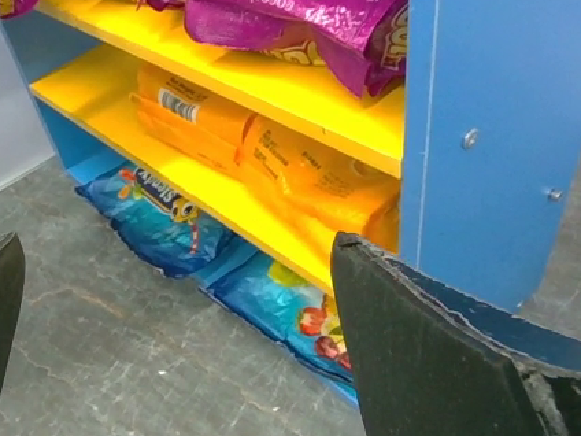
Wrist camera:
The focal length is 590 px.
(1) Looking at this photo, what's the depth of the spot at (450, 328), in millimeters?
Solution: 92mm.
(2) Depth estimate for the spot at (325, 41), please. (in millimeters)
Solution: 293mm.
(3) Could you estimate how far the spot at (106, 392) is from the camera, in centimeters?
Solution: 51.2cm.
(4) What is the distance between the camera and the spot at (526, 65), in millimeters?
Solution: 295mm.
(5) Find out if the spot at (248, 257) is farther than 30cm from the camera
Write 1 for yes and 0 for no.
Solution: 1
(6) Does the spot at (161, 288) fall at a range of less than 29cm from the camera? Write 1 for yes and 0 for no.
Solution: 0
